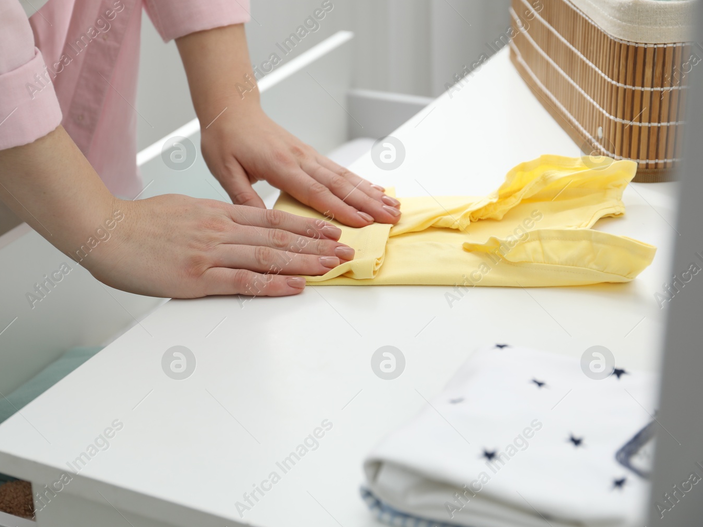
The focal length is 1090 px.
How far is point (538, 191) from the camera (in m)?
0.839
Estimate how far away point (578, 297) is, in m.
0.755
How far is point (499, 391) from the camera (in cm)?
62.8
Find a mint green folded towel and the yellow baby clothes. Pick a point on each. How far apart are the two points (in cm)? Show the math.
Mint green folded towel: at (5, 412), depth ≈ 90.8 cm
Yellow baby clothes: at (500, 232), depth ≈ 81.7 cm
Difference in the image plane ≈ 42.0 cm
Depth difference = 90.8 − 81.7 = 9.1 cm
Distance = √(difference in the image plane² + depth difference²) = √(42.0² + 9.1²) = 43.0 cm
